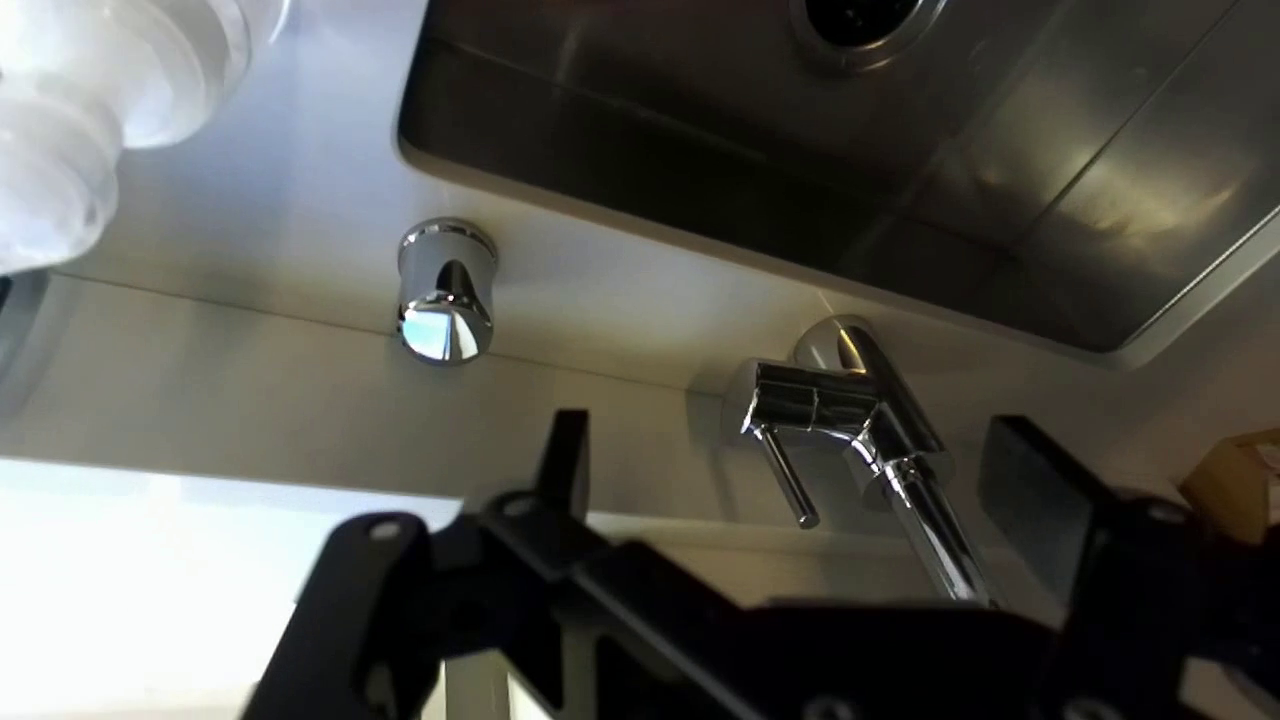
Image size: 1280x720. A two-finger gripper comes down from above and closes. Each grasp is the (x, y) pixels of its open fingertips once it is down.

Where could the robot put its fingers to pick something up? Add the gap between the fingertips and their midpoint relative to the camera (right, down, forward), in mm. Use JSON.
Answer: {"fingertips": [[373, 294], [514, 288]], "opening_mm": 62, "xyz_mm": [-91, -33, 334]}

